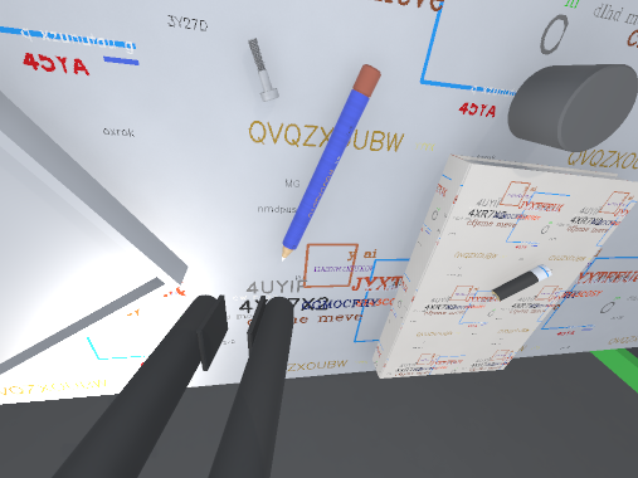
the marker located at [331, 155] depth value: 16 centimetres.
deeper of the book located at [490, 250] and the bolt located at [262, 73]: The book.
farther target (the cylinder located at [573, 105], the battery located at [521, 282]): The battery.
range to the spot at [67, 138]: 14 centimetres.
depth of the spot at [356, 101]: 15 centimetres.
